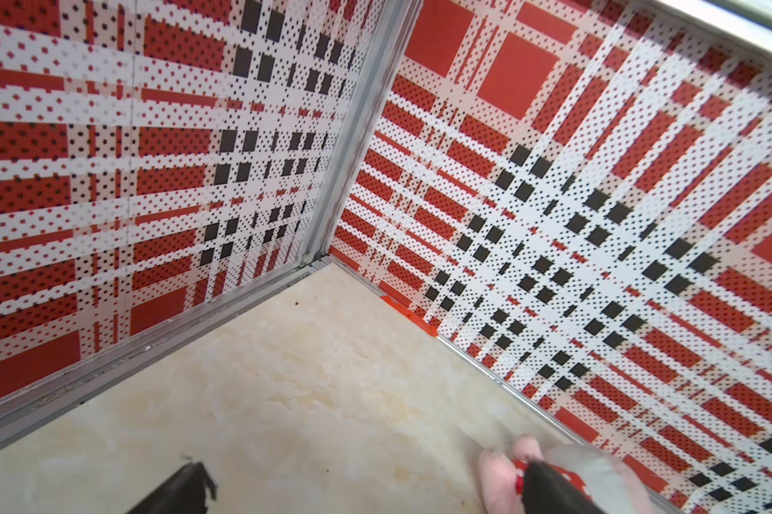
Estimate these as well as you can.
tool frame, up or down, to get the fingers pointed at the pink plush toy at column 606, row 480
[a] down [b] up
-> [a]
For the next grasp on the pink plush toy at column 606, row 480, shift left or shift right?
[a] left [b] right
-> [b]
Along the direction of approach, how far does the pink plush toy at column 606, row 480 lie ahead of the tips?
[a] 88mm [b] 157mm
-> [b]
